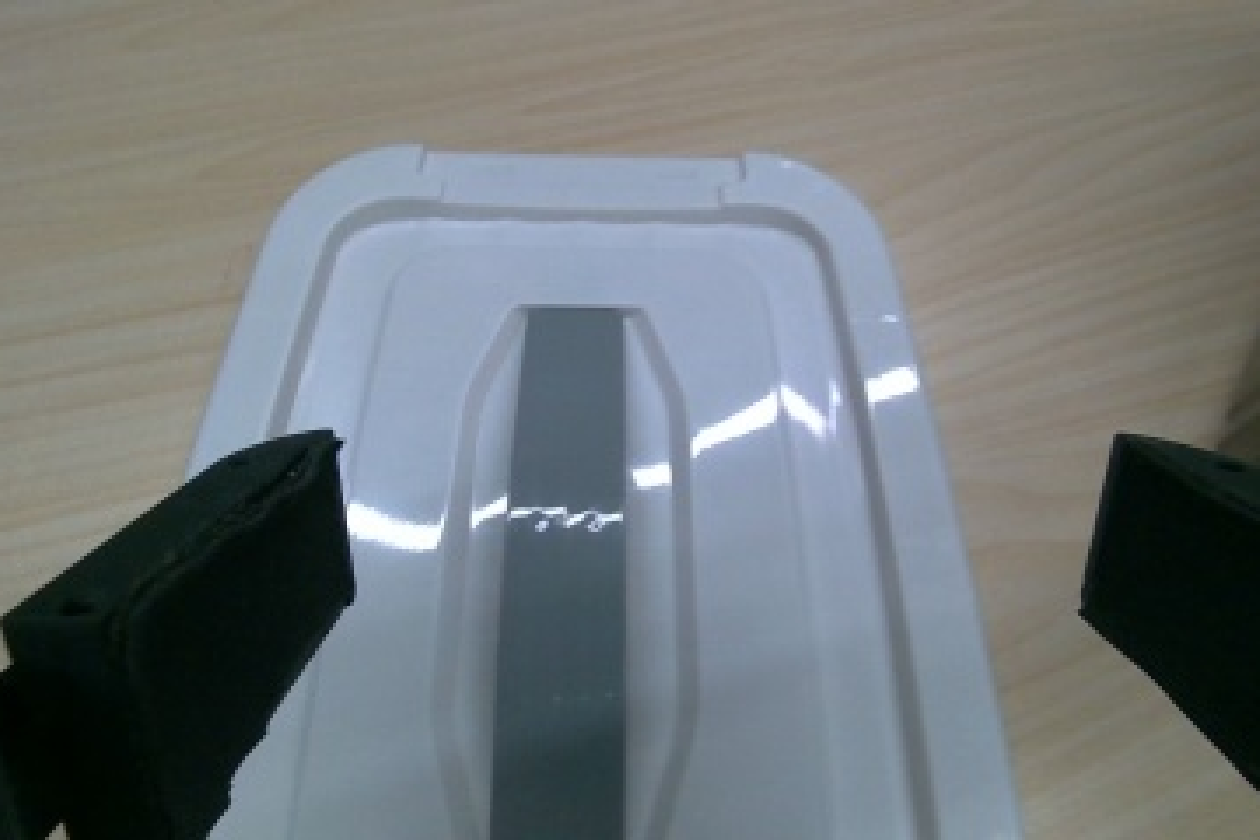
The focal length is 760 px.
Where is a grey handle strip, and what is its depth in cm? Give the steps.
Location: (561, 621)
Opposite edges: (505, 574), (624, 574)
Size in the image = 624 - 505 = 119 px
Physical size ~ 2.5 cm
Depth = focal length * physical size / size in the image = 760 * 2.5 / 119 = 16.0 cm
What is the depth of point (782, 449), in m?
0.184
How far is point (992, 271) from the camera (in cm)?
22.0
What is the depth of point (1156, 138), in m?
0.252
